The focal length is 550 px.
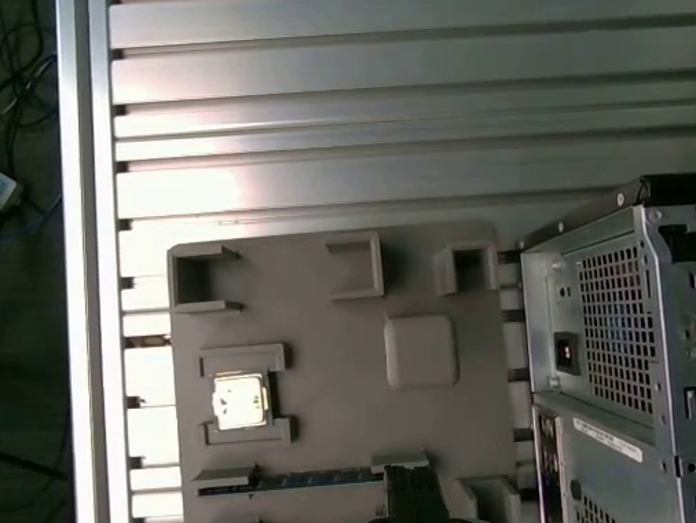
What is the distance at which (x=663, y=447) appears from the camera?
0.190 metres

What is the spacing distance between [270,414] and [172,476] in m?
0.084

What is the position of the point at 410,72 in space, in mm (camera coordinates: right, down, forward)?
(44, -132, 382)

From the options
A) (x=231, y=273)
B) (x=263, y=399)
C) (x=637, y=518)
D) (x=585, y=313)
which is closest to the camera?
(x=637, y=518)

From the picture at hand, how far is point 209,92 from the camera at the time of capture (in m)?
0.386

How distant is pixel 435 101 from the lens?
379mm

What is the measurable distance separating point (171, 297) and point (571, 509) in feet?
0.847

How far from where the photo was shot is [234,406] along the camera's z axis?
34.3 cm

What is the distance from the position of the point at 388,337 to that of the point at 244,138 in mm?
217

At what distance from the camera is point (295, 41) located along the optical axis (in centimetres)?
38.7

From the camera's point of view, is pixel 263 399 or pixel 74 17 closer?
pixel 263 399

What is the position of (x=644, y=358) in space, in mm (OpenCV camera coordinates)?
(130, 42, 229)

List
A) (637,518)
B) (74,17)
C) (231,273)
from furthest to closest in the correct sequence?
(74,17)
(231,273)
(637,518)

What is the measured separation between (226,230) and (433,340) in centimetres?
20.4

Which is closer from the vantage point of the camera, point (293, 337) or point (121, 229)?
point (293, 337)

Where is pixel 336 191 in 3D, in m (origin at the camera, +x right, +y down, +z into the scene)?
(-0.008, -0.047, 0.375)

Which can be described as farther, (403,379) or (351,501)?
(351,501)

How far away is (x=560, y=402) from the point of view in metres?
0.304

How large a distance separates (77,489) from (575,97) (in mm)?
431

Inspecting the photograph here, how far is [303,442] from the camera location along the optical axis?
353 mm

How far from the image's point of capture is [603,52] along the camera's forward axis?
1.241ft

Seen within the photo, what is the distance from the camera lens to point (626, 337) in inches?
9.62

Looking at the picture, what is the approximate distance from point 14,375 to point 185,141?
3.586 feet
